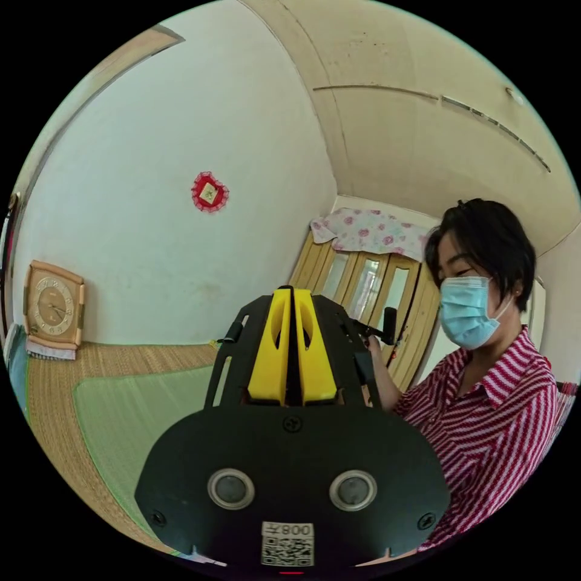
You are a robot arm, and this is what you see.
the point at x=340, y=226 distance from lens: 2004 mm
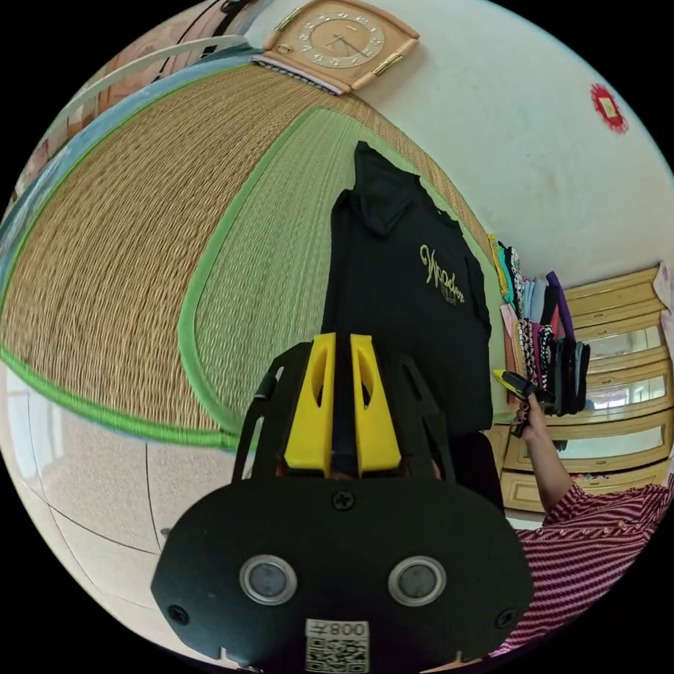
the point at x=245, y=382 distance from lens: 172 mm
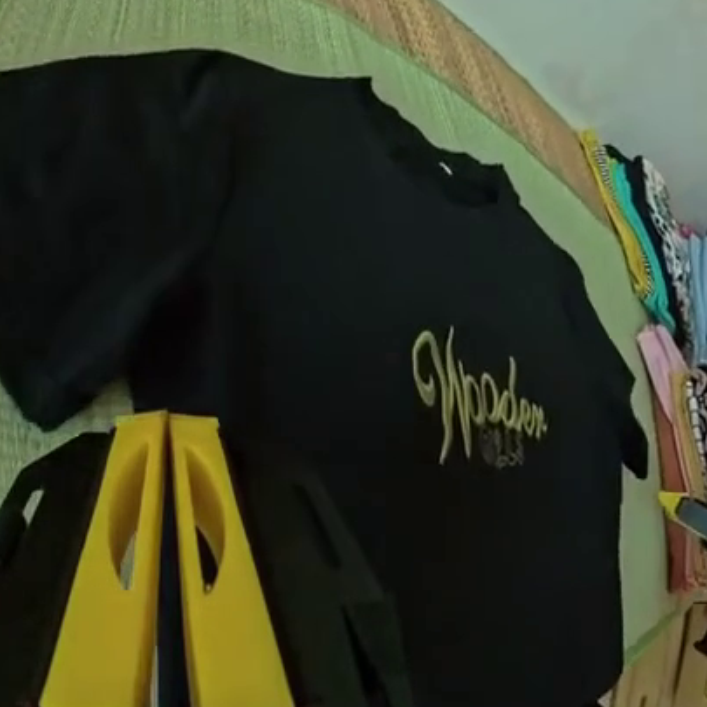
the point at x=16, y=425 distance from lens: 169 mm
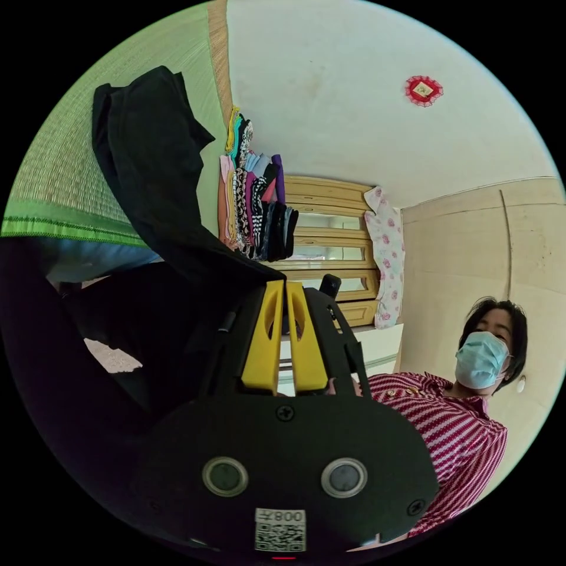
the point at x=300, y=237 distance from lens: 1775 mm
